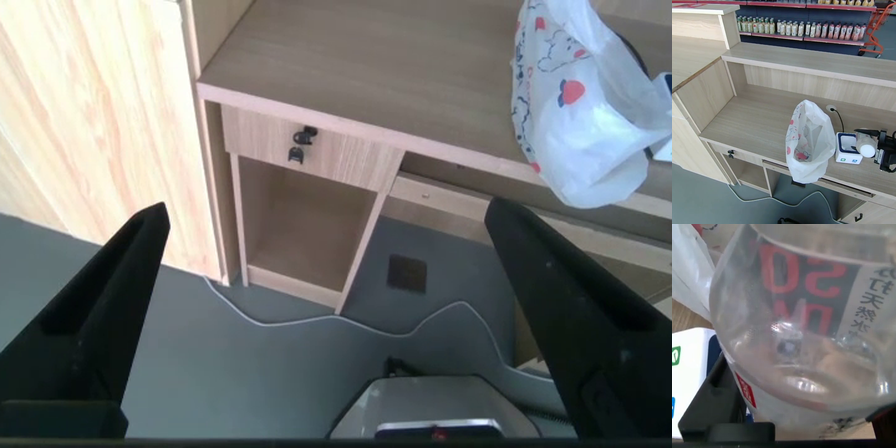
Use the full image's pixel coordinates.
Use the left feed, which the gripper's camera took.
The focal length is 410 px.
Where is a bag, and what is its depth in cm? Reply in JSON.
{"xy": [581, 106], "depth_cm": 42.9}
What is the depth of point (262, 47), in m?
0.632
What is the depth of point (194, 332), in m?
1.077
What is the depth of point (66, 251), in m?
1.188
